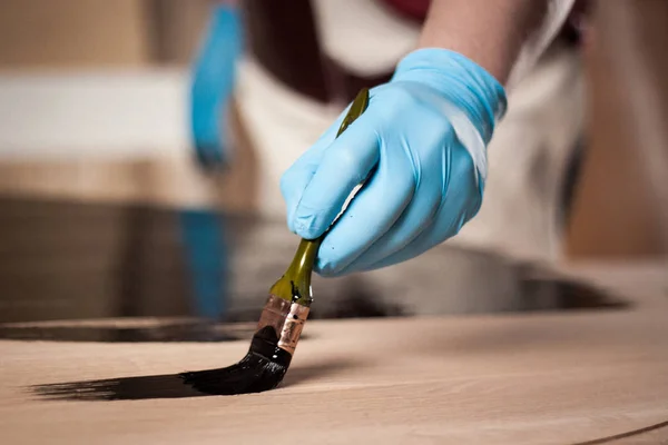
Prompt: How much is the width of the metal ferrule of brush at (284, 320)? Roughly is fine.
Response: roughly 0.03m

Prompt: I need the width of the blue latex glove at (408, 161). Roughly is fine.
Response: roughly 0.09m

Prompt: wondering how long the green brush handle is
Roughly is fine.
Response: roughly 0.12m

